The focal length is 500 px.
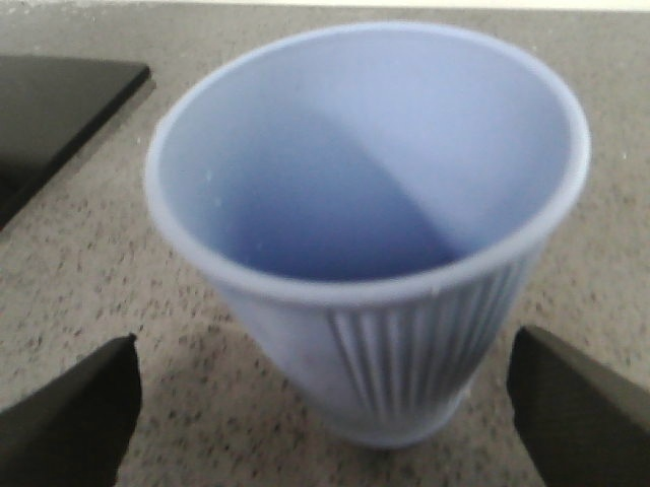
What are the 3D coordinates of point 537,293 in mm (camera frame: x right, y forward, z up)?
(79, 188, -23)

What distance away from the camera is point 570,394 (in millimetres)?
93

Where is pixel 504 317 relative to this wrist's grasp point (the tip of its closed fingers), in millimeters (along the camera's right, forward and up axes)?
(35, -15, 15)

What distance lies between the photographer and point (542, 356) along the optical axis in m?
0.101

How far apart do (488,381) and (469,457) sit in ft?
0.085

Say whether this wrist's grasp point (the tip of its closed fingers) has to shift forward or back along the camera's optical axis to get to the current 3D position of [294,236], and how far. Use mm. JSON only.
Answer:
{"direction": "forward", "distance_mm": 30}

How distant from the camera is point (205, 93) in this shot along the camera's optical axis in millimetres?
112

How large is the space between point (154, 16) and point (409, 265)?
0.343 meters

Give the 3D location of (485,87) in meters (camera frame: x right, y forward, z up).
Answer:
(0.034, 0.110, 0.032)

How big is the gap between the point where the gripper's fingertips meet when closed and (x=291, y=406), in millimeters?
61

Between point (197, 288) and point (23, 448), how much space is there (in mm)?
138

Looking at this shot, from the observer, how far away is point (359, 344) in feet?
0.269

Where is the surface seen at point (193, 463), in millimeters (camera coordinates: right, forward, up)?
(-44, 162, -75)

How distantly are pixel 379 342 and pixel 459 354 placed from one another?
23 mm

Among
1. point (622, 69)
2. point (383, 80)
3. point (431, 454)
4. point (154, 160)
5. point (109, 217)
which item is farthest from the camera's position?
point (622, 69)

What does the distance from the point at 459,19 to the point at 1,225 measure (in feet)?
0.978

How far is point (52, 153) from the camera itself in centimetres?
27.7

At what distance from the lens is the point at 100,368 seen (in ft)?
0.316

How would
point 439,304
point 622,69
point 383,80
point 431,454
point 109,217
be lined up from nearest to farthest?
point 439,304, point 383,80, point 431,454, point 109,217, point 622,69

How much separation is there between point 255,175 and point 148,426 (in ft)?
0.338

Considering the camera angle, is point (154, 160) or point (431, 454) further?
point (431, 454)

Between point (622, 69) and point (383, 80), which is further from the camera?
point (622, 69)

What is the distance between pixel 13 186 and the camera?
10.31 inches

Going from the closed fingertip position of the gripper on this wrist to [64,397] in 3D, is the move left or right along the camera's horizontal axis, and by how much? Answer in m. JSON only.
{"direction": "left", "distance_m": 0.046}

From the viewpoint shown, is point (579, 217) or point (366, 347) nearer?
point (366, 347)

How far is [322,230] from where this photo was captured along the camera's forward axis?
15.3cm

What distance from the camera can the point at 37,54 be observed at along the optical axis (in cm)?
37.8
